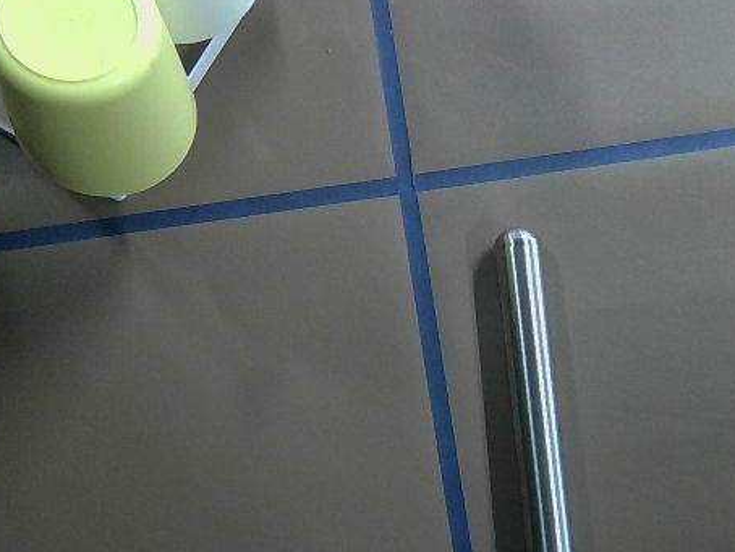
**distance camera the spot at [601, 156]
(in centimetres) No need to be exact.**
roughly 41 centimetres

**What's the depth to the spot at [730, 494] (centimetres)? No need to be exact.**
roughly 39 centimetres

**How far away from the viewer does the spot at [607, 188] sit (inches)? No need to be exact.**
roughly 16 inches

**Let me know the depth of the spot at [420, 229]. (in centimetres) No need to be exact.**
roughly 40 centimetres

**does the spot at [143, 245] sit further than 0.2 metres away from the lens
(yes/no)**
yes

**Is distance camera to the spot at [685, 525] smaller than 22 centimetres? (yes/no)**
no

